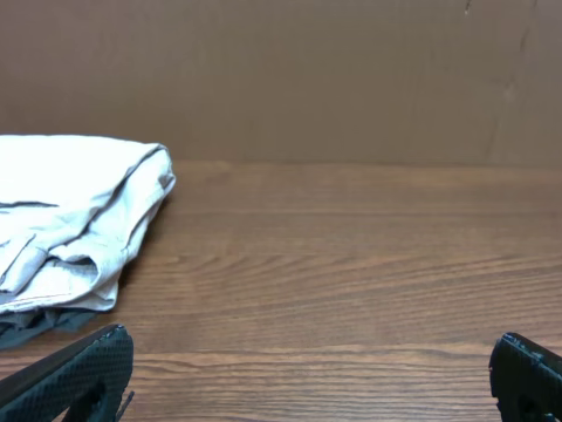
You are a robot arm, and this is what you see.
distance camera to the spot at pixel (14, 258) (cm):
29.2
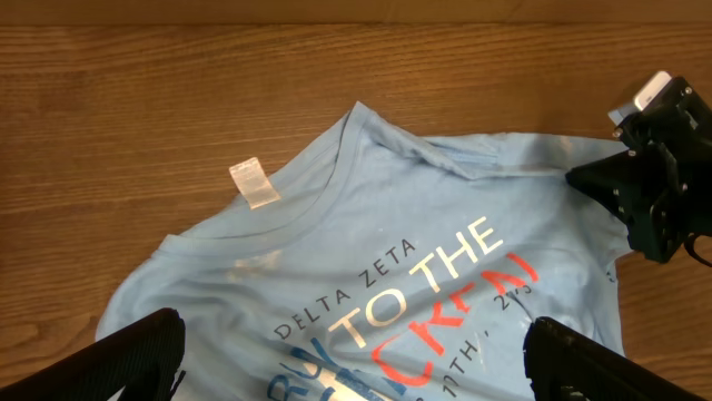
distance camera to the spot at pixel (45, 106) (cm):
30.6
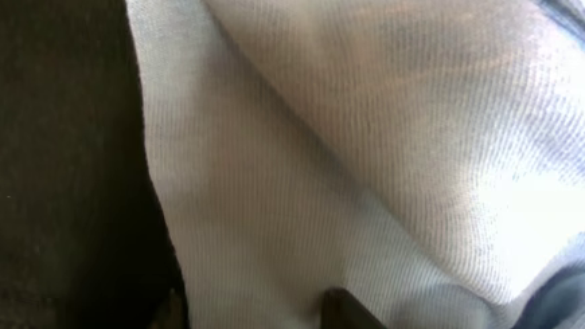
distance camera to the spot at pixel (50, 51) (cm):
8.2
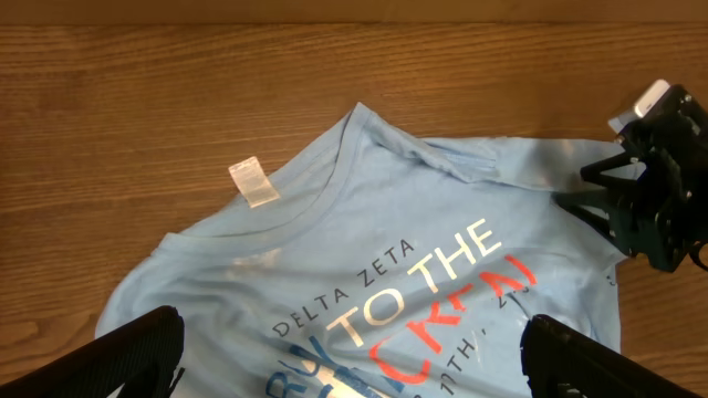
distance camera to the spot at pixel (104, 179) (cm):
30.3
